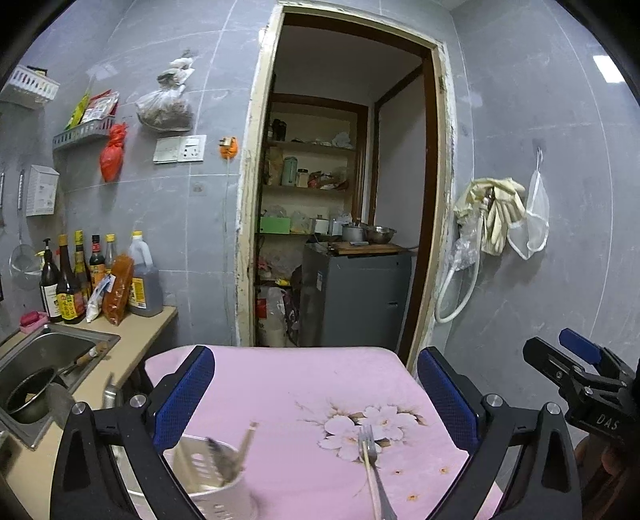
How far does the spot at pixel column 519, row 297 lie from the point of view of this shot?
Maybe 0.59 m.
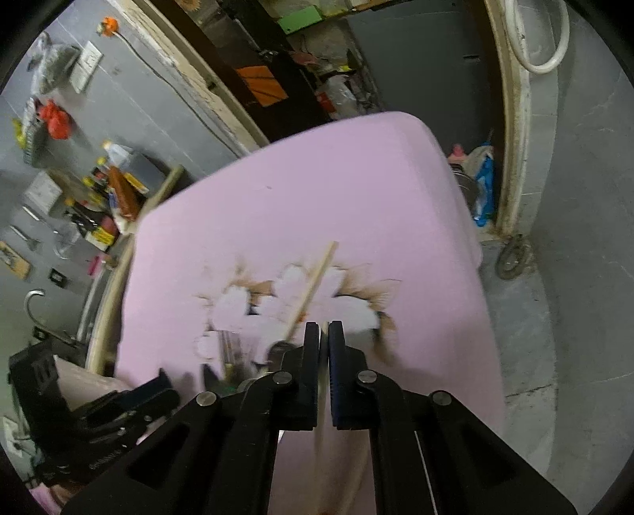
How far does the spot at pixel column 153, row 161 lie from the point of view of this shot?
Maybe 0.59 m.
